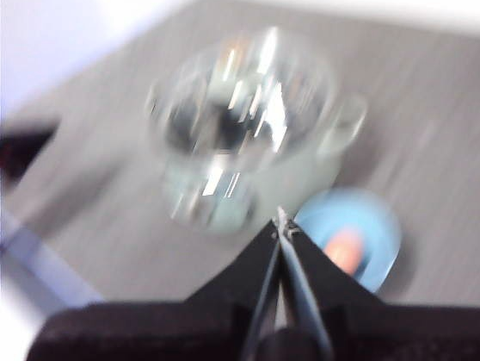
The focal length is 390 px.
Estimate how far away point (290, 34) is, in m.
0.864
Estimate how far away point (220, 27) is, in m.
0.937
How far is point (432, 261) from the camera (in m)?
0.450
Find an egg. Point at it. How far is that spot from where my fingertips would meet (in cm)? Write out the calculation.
Where the fingertips would meet: pixel (281, 227), depth ≈ 13.4 cm
Egg: pixel (347, 248), depth ≈ 43.2 cm
Forward = object depth − fingertip depth = 43.2 − 13.4 = 29.8 cm
Right of the fingertips ≈ 7.2 cm
Down from the fingertips ≈ 8.0 cm
Total distance = √(forward² + right² + down²) = √(29.8² + 7.2² + 8.0²) = 31.7 cm
